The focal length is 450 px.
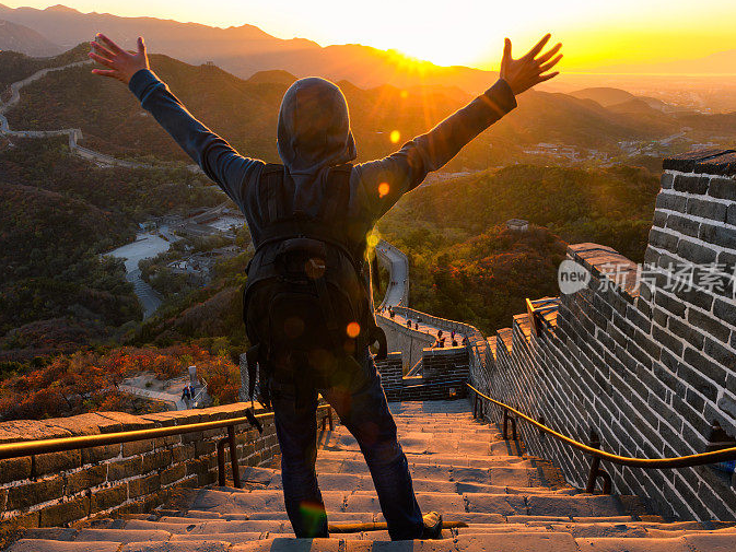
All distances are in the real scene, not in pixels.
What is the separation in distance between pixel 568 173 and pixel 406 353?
36.5m

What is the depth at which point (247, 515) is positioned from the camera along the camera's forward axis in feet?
8.85

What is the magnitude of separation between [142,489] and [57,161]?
56889 mm

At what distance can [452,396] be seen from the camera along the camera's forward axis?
469 inches

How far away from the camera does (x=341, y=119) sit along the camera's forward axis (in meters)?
1.62

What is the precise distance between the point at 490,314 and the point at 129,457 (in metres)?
23.8

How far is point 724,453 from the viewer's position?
1.86 metres

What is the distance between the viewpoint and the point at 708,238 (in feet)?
7.77

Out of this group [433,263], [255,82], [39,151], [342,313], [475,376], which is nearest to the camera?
[342,313]

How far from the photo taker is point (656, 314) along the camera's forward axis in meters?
2.79

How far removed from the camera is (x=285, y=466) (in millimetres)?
1856

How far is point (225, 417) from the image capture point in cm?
337

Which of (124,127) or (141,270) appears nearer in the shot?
(141,270)

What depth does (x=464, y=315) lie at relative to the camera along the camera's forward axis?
24.7 metres

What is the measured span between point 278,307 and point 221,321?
71.9 ft

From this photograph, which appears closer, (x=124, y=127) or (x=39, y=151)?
(x=39, y=151)

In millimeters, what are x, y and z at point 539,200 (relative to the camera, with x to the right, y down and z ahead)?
(16858, -7405, 44580)

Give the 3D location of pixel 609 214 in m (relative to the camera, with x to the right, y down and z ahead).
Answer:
(21.19, -5.37, 39.87)

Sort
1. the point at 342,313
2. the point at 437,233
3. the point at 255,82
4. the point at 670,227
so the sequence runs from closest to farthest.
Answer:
the point at 342,313
the point at 670,227
the point at 437,233
the point at 255,82

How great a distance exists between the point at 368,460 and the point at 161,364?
46.5 feet

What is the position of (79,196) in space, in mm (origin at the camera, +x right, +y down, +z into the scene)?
(-28488, -7874, 44306)

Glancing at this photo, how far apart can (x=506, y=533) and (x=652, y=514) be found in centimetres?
174

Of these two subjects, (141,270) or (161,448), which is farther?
(141,270)
